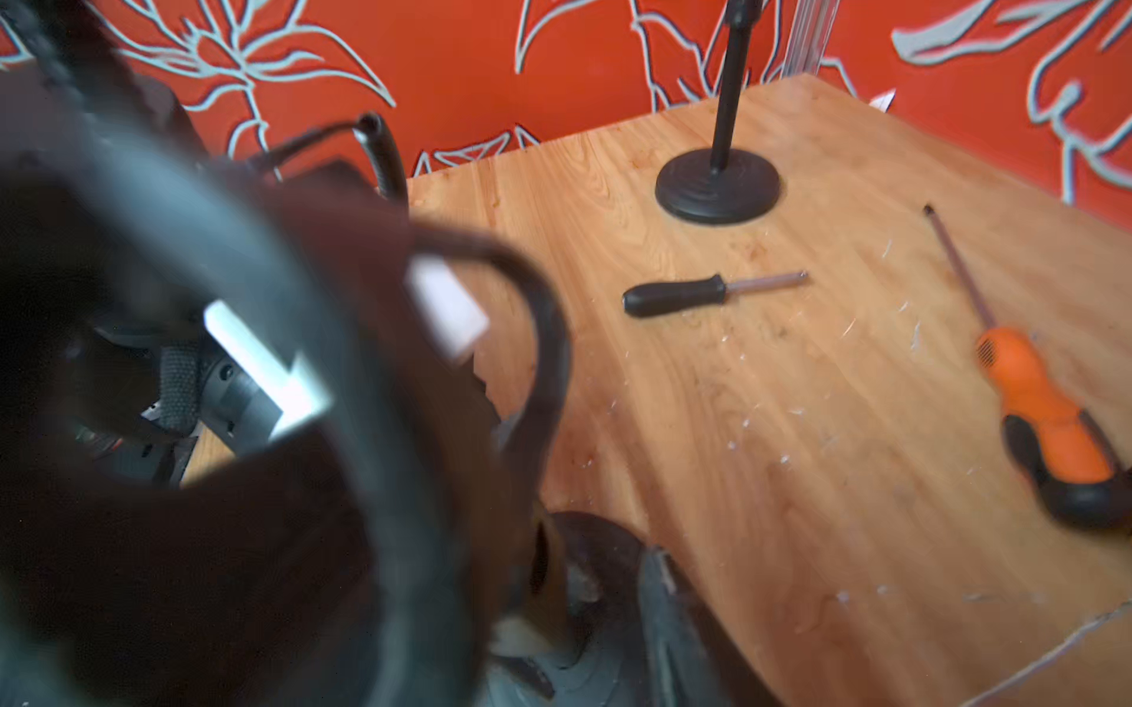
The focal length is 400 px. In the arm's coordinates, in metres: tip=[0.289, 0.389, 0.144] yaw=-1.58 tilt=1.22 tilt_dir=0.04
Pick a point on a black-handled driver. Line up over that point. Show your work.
Black-handled driver: at (654, 298)
Spot straight below the gripper: (556, 570)
Offset right in the picture ≈ 0.063 m
Offset up in the picture ≈ 0.204 m
Picture right, in the arm's axes = (cos(yaw), sin(yaw)) = (cos(-1.58), sin(-1.58)) = (-0.009, -1.000)
Picture up, in the arm's axes = (-sin(yaw), cos(yaw)) = (1.000, -0.009)
Move = offset right * picture right + offset up * picture up = 0.063 * (-0.009, -1.000) + 0.204 * (1.000, -0.009) = (0.203, -0.065) m
Target = tip + move = (0.289, 0.389) + (0.203, -0.065) = (0.492, 0.324) m
Distance to move = sqrt(0.203^2 + (-0.065)^2) = 0.213 m
Already lined up (within 0.02 m)? 0.213 >= 0.02, so no
